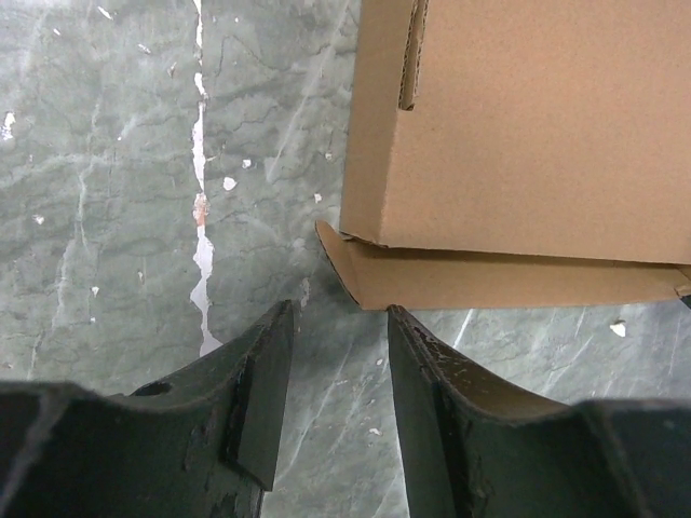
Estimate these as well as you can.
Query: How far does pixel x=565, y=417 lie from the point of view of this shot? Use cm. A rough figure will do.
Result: 4
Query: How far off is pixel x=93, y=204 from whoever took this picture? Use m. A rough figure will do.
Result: 0.12
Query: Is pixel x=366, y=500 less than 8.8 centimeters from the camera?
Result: No
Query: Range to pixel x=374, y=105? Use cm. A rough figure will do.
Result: 13
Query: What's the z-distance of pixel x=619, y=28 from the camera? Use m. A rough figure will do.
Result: 0.15
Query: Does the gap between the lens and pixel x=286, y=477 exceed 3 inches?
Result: Yes
